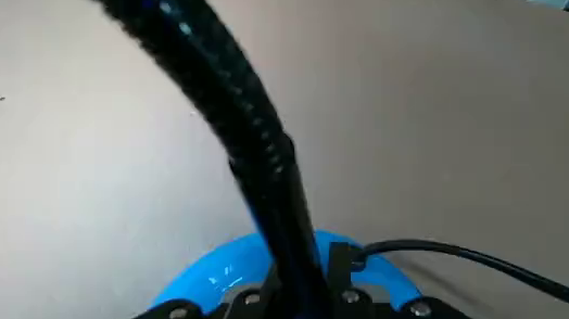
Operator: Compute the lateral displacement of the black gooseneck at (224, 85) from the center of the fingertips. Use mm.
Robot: 6 mm to the left
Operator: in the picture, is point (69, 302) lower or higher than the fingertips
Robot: lower
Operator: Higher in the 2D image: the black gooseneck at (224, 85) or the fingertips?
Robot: the black gooseneck at (224, 85)
